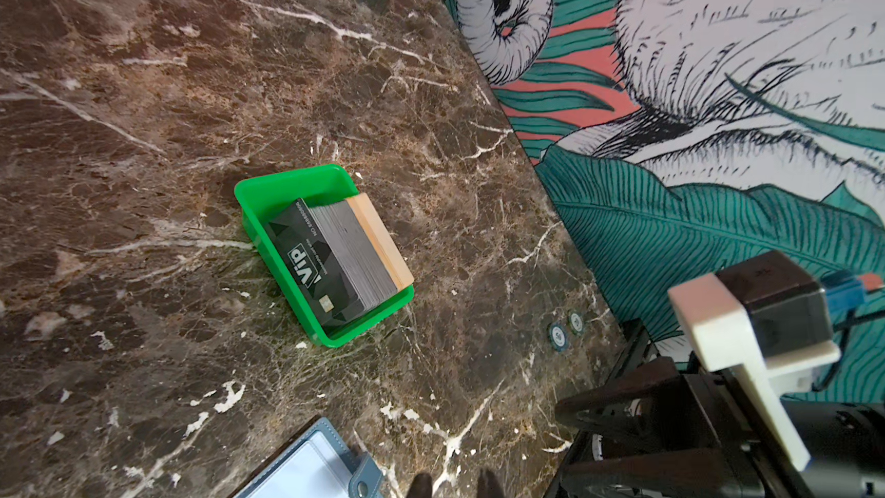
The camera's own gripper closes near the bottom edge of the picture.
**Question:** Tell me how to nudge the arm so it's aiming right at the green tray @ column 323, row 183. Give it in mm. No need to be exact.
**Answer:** left: 108, up: 31

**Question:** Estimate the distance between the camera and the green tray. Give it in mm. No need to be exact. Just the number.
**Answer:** 304

